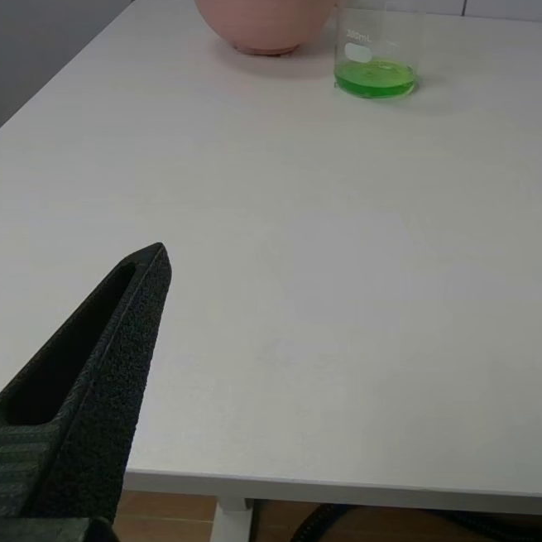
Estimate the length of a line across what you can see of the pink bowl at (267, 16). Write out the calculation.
Actual size ≈ 11.5 cm
Edges: (203, 18), (327, 18)
Apparent size = 327 − 203 = 124 px
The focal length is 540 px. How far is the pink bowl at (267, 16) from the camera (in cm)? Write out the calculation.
Distance from the camera = focal length × actual size / apparent size = 540 × 11.5 / 124 = 50.1 cm
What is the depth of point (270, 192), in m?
0.359
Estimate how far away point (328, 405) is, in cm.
24.0
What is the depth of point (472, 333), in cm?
27.6
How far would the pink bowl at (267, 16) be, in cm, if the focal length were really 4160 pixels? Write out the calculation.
Distance from the camera = focal length × actual size / apparent size = 4160 × 11.5 / 124 = 385.8 cm
